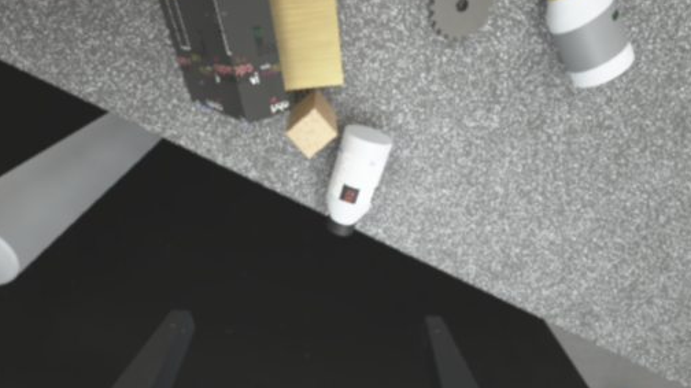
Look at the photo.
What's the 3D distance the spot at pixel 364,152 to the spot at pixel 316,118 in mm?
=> 57 mm
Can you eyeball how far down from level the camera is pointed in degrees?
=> 61°
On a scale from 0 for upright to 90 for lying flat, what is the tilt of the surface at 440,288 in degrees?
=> 0°
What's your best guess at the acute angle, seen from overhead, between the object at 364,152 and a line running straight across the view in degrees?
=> 75°
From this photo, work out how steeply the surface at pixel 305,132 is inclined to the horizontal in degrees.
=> 0°
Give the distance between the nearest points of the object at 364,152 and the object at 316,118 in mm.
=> 12 mm
